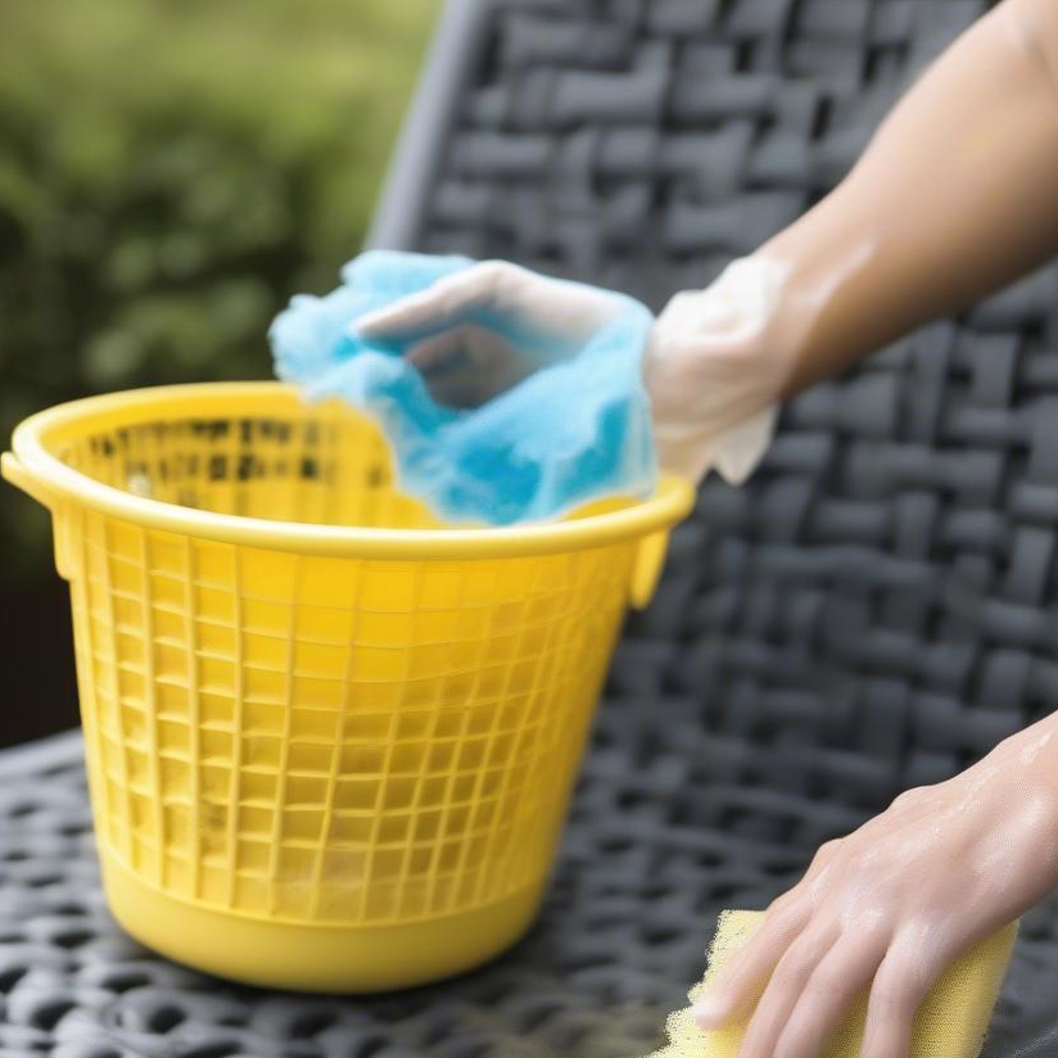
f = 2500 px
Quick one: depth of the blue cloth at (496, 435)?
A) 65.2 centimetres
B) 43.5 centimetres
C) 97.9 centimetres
C
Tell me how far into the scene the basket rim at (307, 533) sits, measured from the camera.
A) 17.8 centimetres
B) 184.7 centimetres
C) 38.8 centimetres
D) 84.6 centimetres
D
